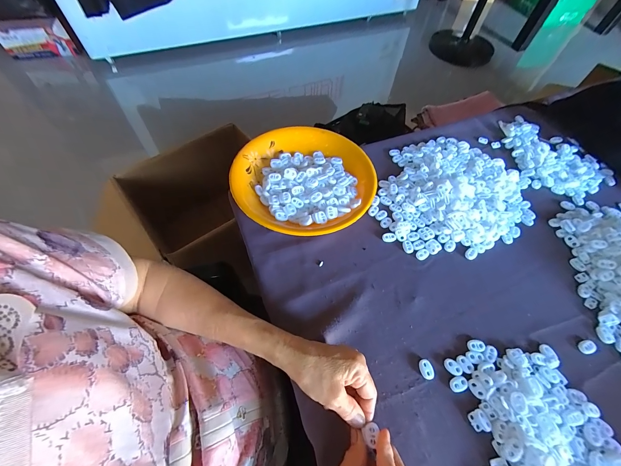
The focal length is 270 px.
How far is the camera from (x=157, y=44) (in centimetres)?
188.5

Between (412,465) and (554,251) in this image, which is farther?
(554,251)

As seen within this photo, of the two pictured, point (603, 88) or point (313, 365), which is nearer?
point (313, 365)

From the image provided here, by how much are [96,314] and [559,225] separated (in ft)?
2.194

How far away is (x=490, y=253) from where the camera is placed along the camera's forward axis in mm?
437

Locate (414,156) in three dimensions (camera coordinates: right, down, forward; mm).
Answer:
(211, -156, 543)

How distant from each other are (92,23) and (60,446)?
257.7 centimetres

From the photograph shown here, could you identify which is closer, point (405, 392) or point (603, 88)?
point (405, 392)

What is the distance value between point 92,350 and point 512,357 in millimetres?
451

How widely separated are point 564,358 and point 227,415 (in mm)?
429

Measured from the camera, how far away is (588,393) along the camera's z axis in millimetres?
332

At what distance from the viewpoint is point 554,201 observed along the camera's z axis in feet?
1.665

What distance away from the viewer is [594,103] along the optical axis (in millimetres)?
573

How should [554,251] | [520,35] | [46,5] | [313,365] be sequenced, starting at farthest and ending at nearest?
1. [520,35]
2. [46,5]
3. [554,251]
4. [313,365]

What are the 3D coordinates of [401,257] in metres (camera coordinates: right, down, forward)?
(0.146, 0.039, 0.427)

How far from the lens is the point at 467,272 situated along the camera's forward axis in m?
0.419

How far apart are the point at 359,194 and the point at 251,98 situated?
2.485 m

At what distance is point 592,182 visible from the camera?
534 mm

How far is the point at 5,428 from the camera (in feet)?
0.411

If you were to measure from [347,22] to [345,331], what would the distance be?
2688mm

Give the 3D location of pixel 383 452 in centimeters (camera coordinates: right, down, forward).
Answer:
(7.1, 21.5, 26.2)

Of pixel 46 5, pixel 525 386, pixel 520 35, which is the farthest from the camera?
pixel 520 35

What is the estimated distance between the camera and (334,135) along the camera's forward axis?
52.1cm
